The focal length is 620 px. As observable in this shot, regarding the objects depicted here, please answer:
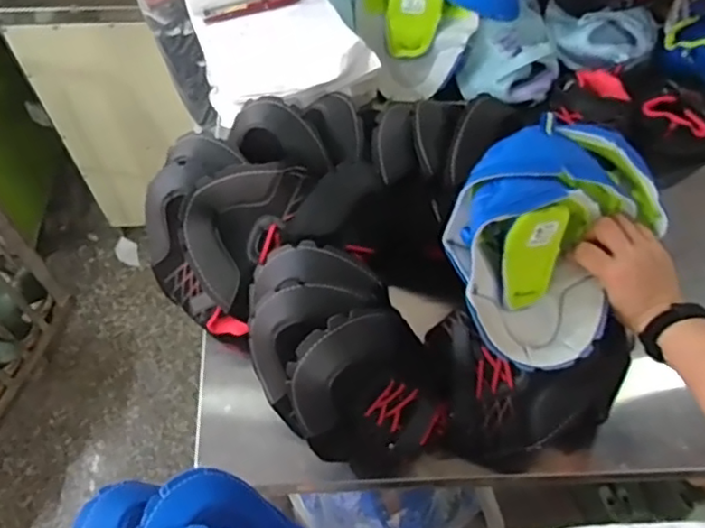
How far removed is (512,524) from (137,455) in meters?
0.89

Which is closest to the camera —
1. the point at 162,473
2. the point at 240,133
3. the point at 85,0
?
the point at 240,133

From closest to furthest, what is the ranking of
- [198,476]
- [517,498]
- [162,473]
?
[198,476], [517,498], [162,473]

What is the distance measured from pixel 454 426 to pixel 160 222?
39.3cm

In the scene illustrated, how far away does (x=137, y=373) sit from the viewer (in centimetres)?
153.7

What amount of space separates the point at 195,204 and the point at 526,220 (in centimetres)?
33.3

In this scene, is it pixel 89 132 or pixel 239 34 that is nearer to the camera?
pixel 239 34

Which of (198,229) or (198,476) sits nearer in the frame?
(198,476)

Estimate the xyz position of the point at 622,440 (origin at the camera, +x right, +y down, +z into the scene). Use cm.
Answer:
(30.6, 20.2, 70.6)

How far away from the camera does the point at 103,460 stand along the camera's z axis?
1.43 m

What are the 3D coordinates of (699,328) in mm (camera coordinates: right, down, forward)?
(293, 56, 540)

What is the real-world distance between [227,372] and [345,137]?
0.31 m

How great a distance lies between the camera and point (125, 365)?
5.072ft

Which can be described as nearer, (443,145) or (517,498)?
(443,145)

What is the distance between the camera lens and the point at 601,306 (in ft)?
2.00

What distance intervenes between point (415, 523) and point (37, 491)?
1.00 metres

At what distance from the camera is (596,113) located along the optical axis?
887 millimetres

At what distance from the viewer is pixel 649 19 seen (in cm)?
99.7

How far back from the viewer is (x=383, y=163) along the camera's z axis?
0.72m

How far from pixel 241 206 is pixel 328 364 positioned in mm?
215

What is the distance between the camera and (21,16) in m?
1.15

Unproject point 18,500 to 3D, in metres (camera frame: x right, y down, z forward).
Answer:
(-0.789, 0.558, 1.370)

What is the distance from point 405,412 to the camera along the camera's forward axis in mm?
597
